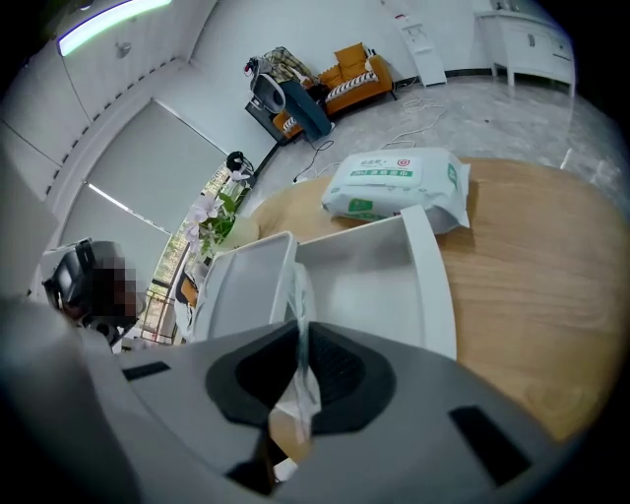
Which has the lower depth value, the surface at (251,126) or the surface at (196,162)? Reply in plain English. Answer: In this photo, of the surface at (251,126) and the surface at (196,162), the one closer to the camera is the surface at (196,162).
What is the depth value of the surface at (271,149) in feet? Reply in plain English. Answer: Seen from the camera, the surface at (271,149) lies at a depth of 9.5 ft.
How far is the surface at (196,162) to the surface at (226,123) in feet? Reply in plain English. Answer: The segment joining the surface at (196,162) and the surface at (226,123) has a length of 3.3 ft.
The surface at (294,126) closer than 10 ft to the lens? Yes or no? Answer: yes
